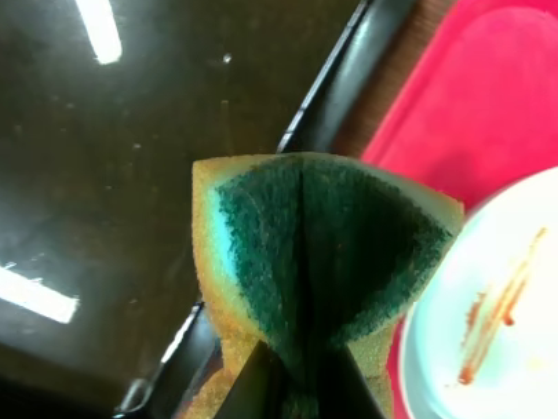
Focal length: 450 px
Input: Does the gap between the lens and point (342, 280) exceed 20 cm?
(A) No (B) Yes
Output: A
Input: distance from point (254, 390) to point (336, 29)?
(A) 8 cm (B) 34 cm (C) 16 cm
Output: C
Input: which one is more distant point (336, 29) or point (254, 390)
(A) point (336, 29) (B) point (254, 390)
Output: A
